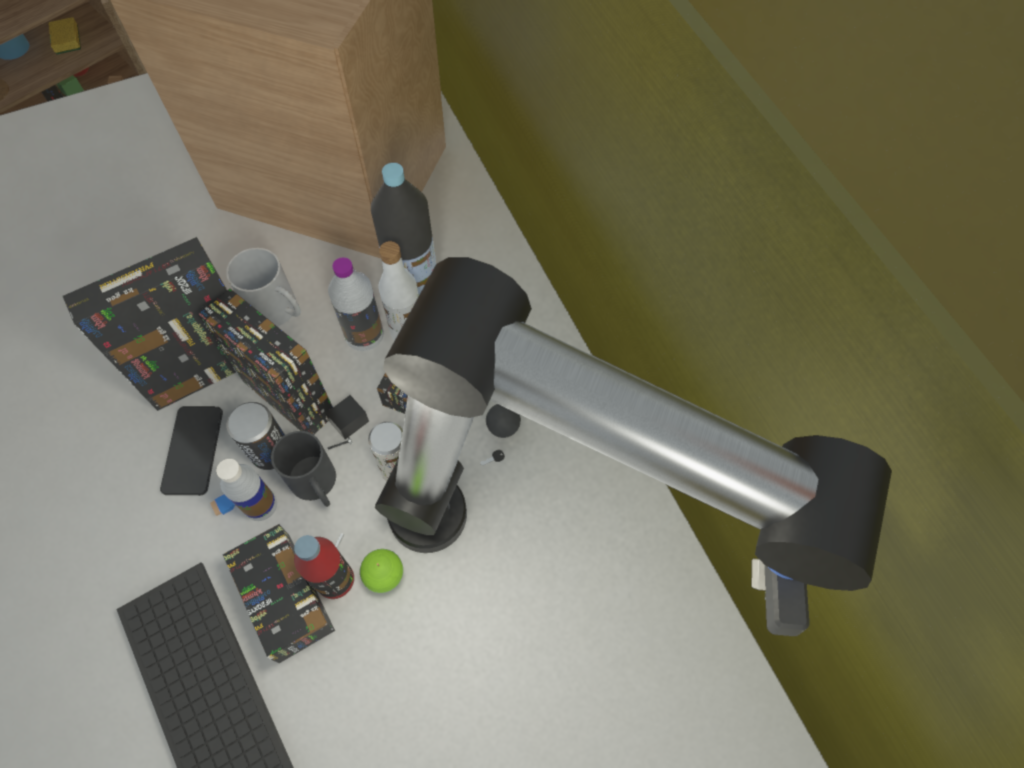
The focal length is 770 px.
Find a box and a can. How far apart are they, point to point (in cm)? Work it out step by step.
Box: at (277, 594), depth ≈ 107.8 cm
Can: at (255, 432), depth ≈ 112.5 cm
Gap in the image plane ≈ 22.8 cm
Depth gap = 112.5 − 107.8 = 4.7 cm
Straight-line distance = √(gap in the image plane² + depth gap²) = √(22.8² + 4.7²) = 23.3 cm
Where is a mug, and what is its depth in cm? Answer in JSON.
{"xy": [259, 274], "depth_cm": 134.4}
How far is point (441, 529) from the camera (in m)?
1.150
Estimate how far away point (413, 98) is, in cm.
130.3
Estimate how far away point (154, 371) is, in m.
1.190
